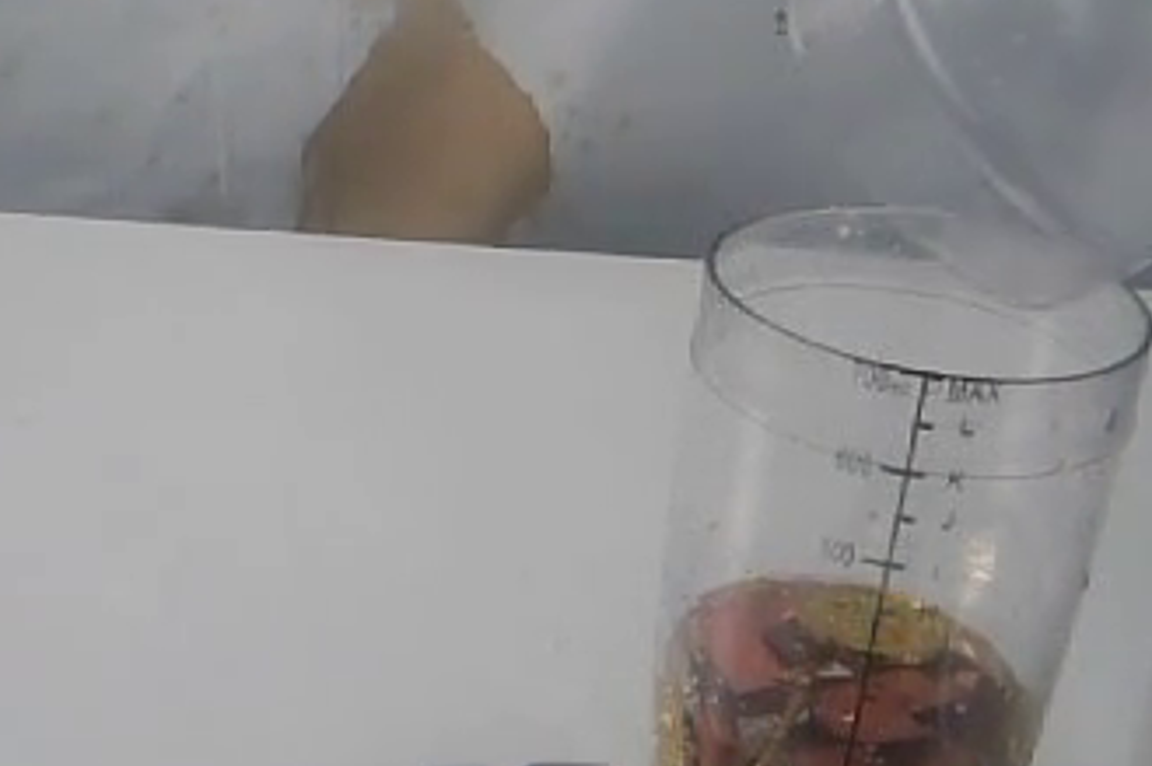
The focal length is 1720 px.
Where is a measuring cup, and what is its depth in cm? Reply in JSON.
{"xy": [901, 438], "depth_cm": 30.1}
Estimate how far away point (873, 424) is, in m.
0.302
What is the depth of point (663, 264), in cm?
75.4
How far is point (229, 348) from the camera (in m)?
0.636
